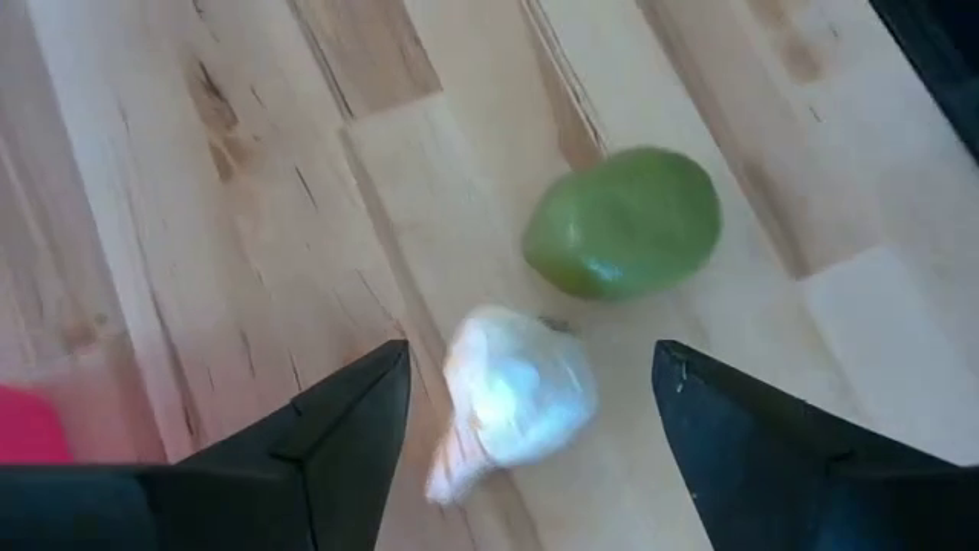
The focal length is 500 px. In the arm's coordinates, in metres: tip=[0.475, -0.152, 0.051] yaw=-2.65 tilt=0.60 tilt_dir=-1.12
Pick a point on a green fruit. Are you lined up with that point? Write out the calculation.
Green fruit: at (623, 230)
Where the gripper would land if it went straight down: (531, 371)
Gap right in the picture ≈ 0.027 m
Gap up in the picture ≈ 0.038 m
Picture right, in the arm's axes = (cos(yaw), sin(yaw)) = (cos(-2.65), sin(-2.65)) = (-0.882, -0.472)
Picture up, in the arm's axes = (-sin(yaw), cos(yaw)) = (0.472, -0.882)
Move = gap right × picture right + gap up × picture up = 0.027 × (-0.882, -0.472) + 0.038 × (0.472, -0.882) = (-0.006, -0.046) m
Target = tip + move = (0.475, -0.152) + (-0.006, -0.046) = (0.469, -0.198) m
Length of the move = √((-0.006)² + (-0.046)²) = 0.046 m
Lined up (within 0.02 m)? 0.046 ≥ 0.02, so no
